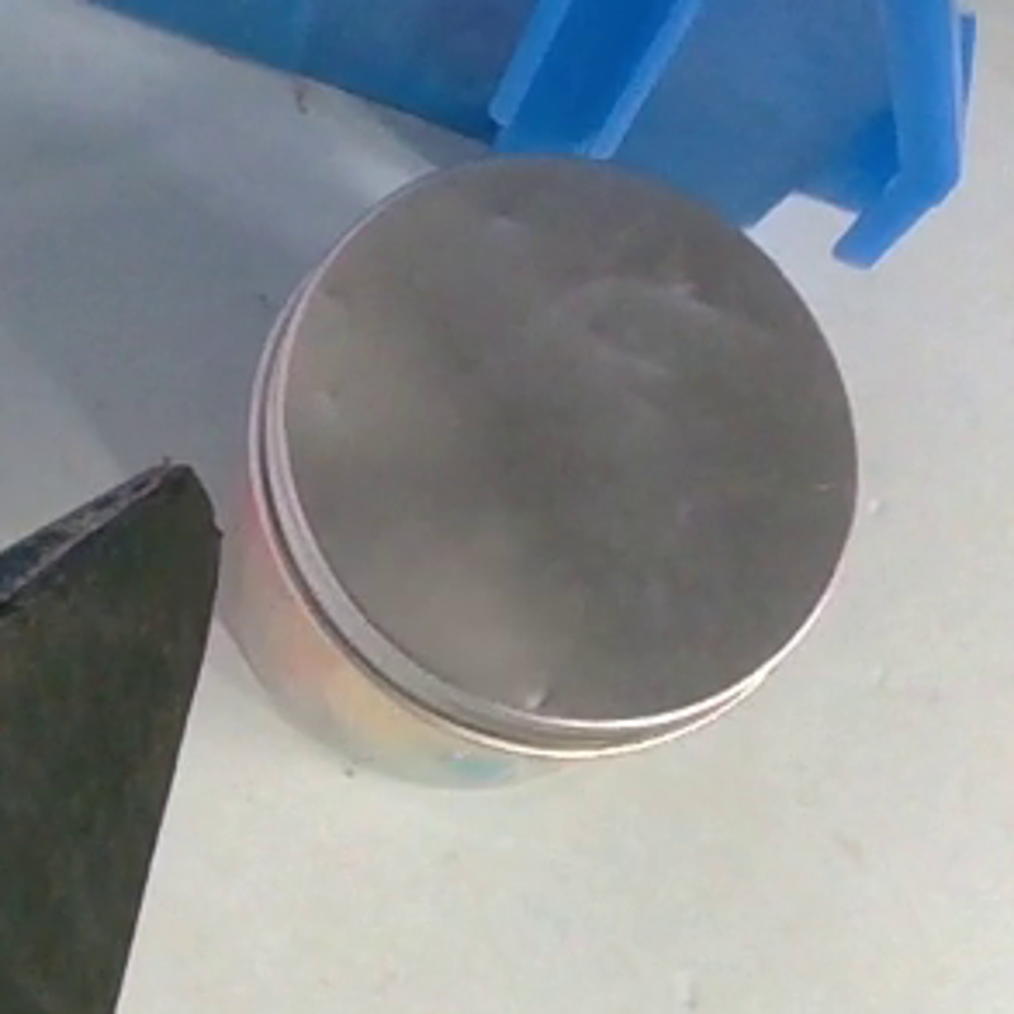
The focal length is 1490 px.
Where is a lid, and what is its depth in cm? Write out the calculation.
Location: (555, 396)
Opposite edges: (348, 241), (769, 662)
Apparent span = √((769 - 348)² + (662 - 241)²) = 595 px
Physical span ≈ 7.9 cm
Distance from the camera = focal length × physical span / apparent span = 1490 × 7.9 / 595 = 19.8 cm
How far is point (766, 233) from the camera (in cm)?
30.6
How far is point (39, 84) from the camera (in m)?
0.265
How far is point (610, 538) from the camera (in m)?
0.194
